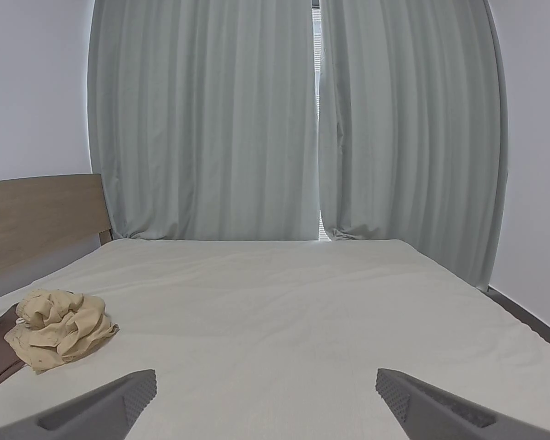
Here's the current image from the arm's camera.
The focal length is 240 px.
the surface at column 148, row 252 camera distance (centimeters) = 120
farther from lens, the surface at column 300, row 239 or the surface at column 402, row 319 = surface at column 300, row 239
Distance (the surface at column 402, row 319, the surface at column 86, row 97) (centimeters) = 214
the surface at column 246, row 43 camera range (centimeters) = 126
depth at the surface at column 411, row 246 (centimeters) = 132
